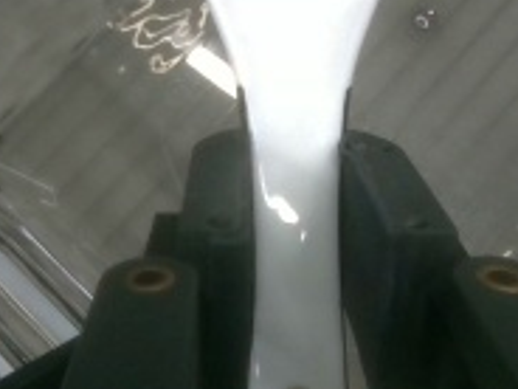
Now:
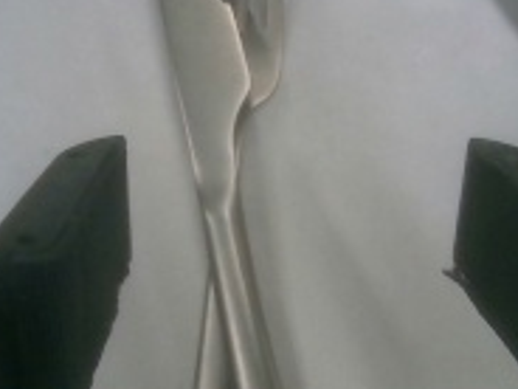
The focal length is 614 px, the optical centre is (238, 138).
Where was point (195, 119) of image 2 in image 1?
out of view
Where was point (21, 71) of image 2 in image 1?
out of view
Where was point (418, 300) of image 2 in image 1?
out of view
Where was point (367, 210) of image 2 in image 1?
out of view
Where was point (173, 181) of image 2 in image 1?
out of view
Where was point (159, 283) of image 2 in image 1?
out of view
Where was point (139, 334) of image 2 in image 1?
out of view
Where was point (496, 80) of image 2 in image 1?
out of view
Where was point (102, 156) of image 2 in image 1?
on the gripper
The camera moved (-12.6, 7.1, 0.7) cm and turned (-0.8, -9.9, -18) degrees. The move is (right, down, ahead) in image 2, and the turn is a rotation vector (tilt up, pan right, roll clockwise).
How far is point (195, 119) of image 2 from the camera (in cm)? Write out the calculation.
In image 1: out of view, so can't triangulate
Depth by eye ≈ 17.1 cm
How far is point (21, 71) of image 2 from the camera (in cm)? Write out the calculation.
In image 1: out of view, so can't triangulate
Depth by eye ≈ 19.7 cm
